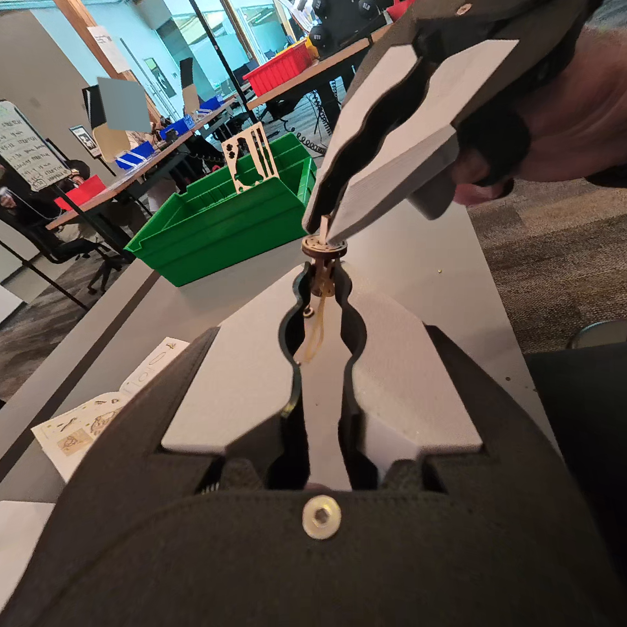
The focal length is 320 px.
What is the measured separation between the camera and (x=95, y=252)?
461.0 centimetres

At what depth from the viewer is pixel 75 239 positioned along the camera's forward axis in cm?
272.6

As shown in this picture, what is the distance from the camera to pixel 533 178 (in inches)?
7.18

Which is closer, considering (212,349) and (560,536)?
(560,536)

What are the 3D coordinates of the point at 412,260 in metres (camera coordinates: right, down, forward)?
(0.106, -0.058, 0.331)

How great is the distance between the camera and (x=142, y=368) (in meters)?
0.43

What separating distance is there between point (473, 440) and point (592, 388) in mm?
198

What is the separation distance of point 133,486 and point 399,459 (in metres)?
0.05

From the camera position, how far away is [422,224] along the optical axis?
1.201 ft

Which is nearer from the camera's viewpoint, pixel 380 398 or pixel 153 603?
pixel 153 603

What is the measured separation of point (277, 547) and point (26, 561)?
0.39 meters

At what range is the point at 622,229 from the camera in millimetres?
1010

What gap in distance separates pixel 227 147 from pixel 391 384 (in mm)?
647

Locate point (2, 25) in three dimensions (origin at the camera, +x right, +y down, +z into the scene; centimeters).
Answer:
(-467.4, -437.2, 472.0)

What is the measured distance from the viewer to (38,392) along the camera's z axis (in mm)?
533

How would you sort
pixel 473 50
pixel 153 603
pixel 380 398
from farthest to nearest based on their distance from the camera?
pixel 473 50
pixel 380 398
pixel 153 603

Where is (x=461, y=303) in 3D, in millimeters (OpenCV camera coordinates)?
(128, -10, 266)

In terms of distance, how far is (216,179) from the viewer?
62.2 cm

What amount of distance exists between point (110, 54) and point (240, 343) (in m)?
5.07

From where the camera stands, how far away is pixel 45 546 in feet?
0.17

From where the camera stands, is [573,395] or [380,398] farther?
[573,395]

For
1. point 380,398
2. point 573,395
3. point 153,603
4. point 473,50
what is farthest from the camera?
point 573,395

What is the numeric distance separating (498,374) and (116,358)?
50.3 cm
